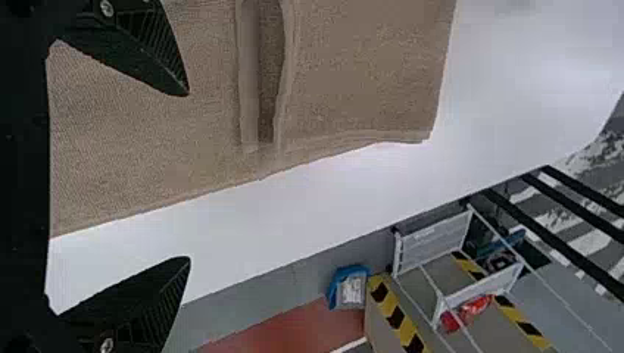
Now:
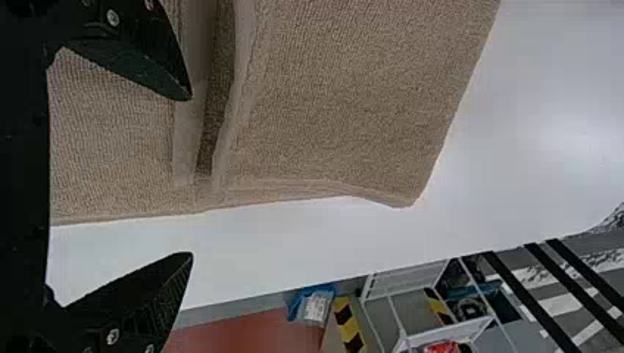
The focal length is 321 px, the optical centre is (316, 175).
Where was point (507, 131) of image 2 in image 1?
[493, 66]
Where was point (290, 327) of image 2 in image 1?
[332, 314]
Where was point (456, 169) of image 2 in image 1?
[458, 108]
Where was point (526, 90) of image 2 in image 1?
[501, 28]
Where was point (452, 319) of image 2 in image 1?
[484, 274]
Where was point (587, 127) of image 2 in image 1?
[561, 49]
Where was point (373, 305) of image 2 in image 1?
[405, 277]
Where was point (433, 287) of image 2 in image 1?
[460, 249]
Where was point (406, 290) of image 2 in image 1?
[435, 257]
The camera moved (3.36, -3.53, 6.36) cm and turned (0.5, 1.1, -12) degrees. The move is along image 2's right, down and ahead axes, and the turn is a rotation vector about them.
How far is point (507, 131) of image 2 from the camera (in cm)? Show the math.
Same point in image 1: (493, 66)
Lens distortion: small
With the camera's turn undone = (493, 66) rotated by (-0.5, -1.1, 12) degrees = (503, 108)
Shift in y = 108 - 131 = -23 px
Pixels from centre = 108 - 175 = -67 px
Depth = (focal length * move down - pixels from centre * move ahead) / shift = (321 * (-3.53) - (-67) * 6.36) / (-23) = (-1133.13 - (-426.12)) / (-23) = -707.01 / (-23) = 30.7 cm
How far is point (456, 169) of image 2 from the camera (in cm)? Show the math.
Same point in image 1: (458, 108)
Lens distortion: small
With the camera's turn undone = (458, 108) rotated by (-0.5, -1.1, 12) degrees = (461, 141)
Shift in y = 141 - 169 = -28 px
Pixels from centre = 141 - 175 = -34 px
Depth = (focal length * move down - pixels from centre * move ahead) / shift = (321 * (-3.53) - (-34) * 6.36) / (-28) = (-1133.13 - (-216.24)) / (-28) = -916.89 / (-28) = 32.7 cm
